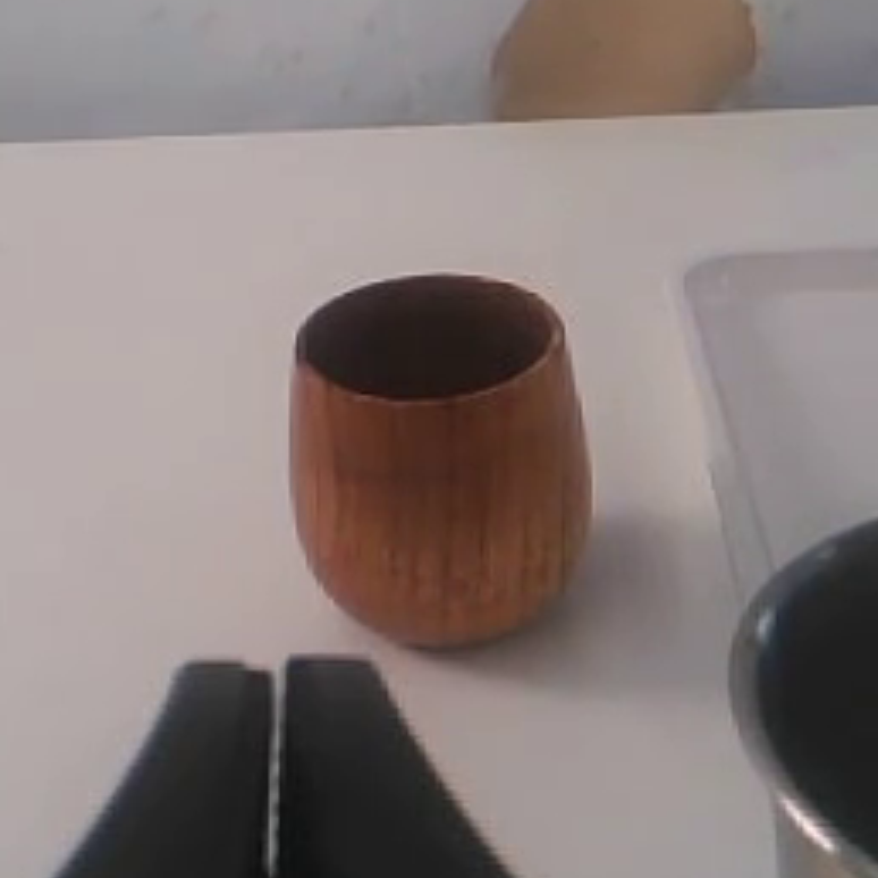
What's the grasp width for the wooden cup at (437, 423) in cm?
7.1cm

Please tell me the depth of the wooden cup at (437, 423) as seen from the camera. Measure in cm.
Close to 37.9cm.

